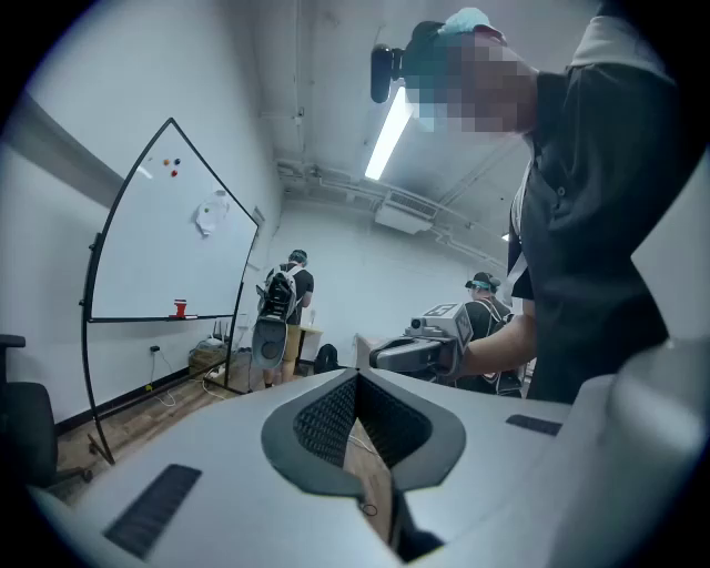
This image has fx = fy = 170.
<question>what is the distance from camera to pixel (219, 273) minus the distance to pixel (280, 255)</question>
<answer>around -6.9 ft</answer>
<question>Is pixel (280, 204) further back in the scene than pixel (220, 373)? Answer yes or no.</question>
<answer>yes</answer>
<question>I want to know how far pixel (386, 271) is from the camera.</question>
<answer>around 11.6 ft</answer>
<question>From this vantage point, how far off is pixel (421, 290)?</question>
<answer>around 11.9 ft</answer>
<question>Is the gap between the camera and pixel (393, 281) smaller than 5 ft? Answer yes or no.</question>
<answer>no</answer>
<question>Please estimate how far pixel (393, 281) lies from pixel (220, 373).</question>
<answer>around 10.9 ft</answer>
